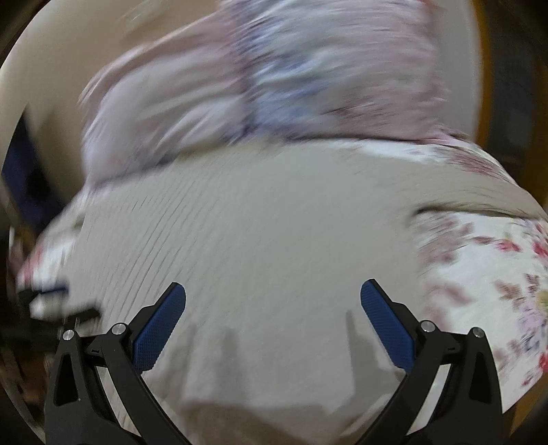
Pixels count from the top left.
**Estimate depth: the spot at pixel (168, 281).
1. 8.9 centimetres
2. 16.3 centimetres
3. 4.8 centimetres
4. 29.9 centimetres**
2

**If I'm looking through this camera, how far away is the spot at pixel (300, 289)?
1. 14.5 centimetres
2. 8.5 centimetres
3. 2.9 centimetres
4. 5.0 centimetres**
1

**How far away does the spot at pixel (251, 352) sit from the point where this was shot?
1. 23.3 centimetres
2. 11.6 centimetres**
2

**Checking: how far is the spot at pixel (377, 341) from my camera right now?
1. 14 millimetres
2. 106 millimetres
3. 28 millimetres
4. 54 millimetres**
2

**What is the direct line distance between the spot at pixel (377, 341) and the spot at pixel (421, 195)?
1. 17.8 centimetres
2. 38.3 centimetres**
1

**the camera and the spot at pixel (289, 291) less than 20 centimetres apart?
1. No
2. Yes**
2

